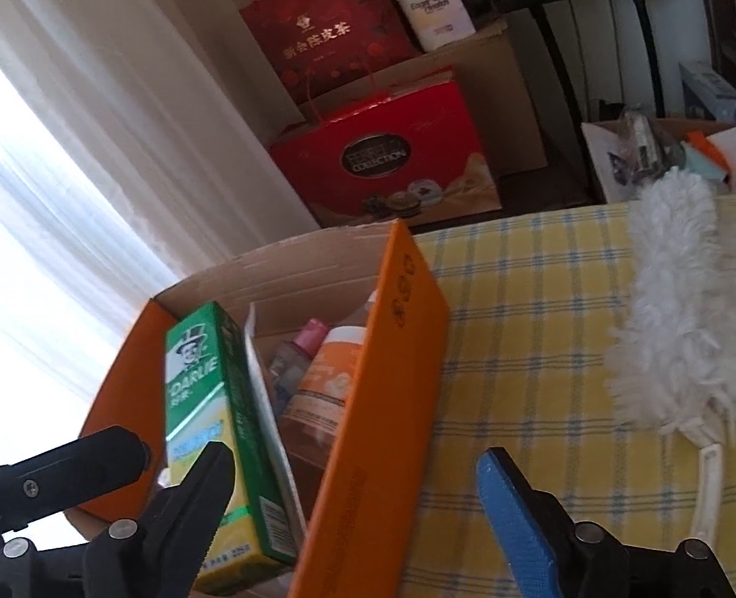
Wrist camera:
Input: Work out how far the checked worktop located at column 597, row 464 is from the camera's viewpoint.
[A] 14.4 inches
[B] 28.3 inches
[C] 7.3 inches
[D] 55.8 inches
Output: C
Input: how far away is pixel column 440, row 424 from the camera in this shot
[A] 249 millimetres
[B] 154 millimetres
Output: A
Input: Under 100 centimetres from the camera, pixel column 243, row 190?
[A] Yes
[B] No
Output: A
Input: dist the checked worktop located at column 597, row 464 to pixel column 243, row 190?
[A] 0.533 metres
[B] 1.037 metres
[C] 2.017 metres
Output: A
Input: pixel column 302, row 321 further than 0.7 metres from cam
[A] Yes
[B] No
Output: B
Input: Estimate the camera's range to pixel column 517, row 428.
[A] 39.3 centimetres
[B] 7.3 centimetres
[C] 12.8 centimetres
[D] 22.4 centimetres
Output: D
